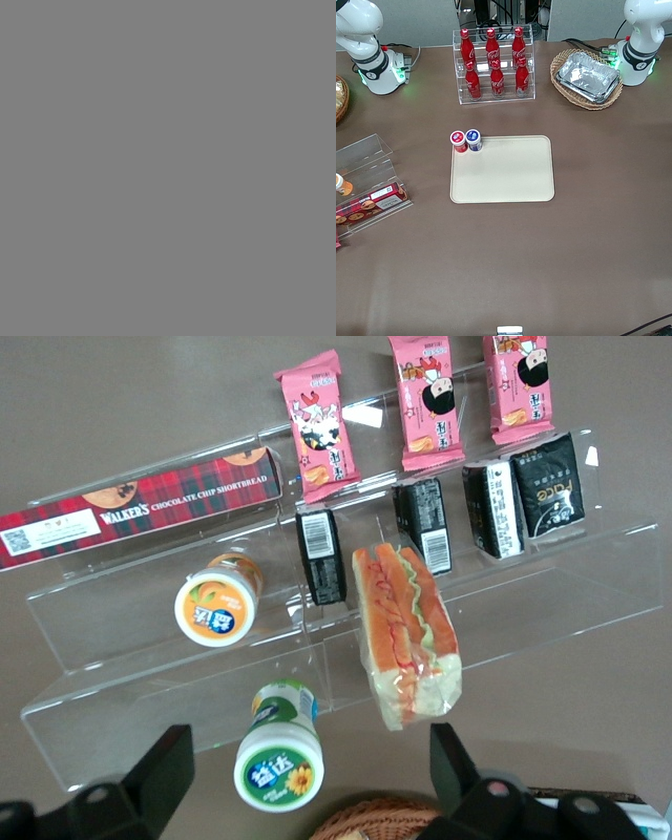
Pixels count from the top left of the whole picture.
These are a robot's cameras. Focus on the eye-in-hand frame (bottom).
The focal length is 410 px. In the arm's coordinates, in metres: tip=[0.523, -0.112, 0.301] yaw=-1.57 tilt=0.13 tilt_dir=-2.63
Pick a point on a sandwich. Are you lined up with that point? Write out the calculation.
Sandwich: at (405, 635)
Spot straight below the gripper: (315, 606)
Error right in the image: about 0.051 m
Error up in the image: about 0.008 m (measured parallel to the ground, though from here the point appears below the landing spot)
Image right, in the arm's axes = (cos(yaw), sin(yaw)) = (cos(-1.57), sin(-1.57)) = (0.001, -1.000)
Image up, in the arm's axes = (-sin(yaw), cos(yaw)) = (1.000, 0.001)
Move = error right * image right + error up * image up = 0.051 * (0.001, -1.000) + 0.008 * (1.000, 0.001) = (0.008, -0.051) m
New position = tip + move = (0.523, -0.112) + (0.008, -0.051) = (0.531, -0.163) m
Distance to move = sqrt(0.008^2 + (-0.051)^2) = 0.052 m
Lined up (within 0.02 m)? 0.052 >= 0.02, so no
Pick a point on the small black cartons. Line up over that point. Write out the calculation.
Small black cartons: at (425, 524)
Spot straight below the gripper: (315, 606)
Error right in the image: about 0.086 m
Error up in the image: about 0.061 m
Image right, in the arm's axes = (cos(yaw), sin(yaw)) = (cos(-1.57), sin(-1.57)) = (0.001, -1.000)
Image up, in the arm's axes = (-sin(yaw), cos(yaw)) = (1.000, 0.001)
Move = error right * image right + error up * image up = 0.086 * (0.001, -1.000) + 0.061 * (1.000, 0.001) = (0.061, -0.086) m
New position = tip + move = (0.523, -0.112) + (0.061, -0.086) = (0.584, -0.198) m
Distance to move = sqrt(0.061^2 + (-0.086)^2) = 0.105 m
Already lined up (within 0.02 m)? 0.105 >= 0.02, so no
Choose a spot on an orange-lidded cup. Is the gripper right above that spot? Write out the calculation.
Orange-lidded cup: at (217, 607)
Spot straight below the gripper: (315, 606)
Error right in the image: about -0.067 m
Error up in the image: about 0.011 m
Image right, in the arm's axes = (cos(yaw), sin(yaw)) = (cos(-1.57), sin(-1.57)) = (0.001, -1.000)
Image up, in the arm's axes = (-sin(yaw), cos(yaw)) = (1.000, 0.001)
Move = error right * image right + error up * image up = -0.067 * (0.001, -1.000) + 0.011 * (1.000, 0.001) = (0.011, 0.067) m
New position = tip + move = (0.523, -0.112) + (0.011, 0.067) = (0.534, -0.045) m
Distance to move = sqrt(0.011^2 + 0.067^2) = 0.068 m
Lined up (within 0.02 m)? 0.068 >= 0.02, so no
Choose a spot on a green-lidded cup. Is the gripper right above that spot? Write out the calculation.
Green-lidded cup: at (279, 760)
Spot straight below the gripper: (315, 606)
Error right in the image: about -0.024 m
Error up in the image: about -0.071 m
Image right, in the arm's axes = (cos(yaw), sin(yaw)) = (cos(-1.57), sin(-1.57)) = (0.001, -1.000)
Image up, in the arm's axes = (-sin(yaw), cos(yaw)) = (1.000, 0.001)
Move = error right * image right + error up * image up = -0.024 * (0.001, -1.000) + (-0.071) * (1.000, 0.001) = (-0.071, 0.024) m
New position = tip + move = (0.523, -0.112) + (-0.071, 0.024) = (0.452, -0.088) m
Distance to move = sqrt((-0.071)^2 + 0.024^2) = 0.075 m
Lined up (within 0.02 m)? 0.075 >= 0.02, so no
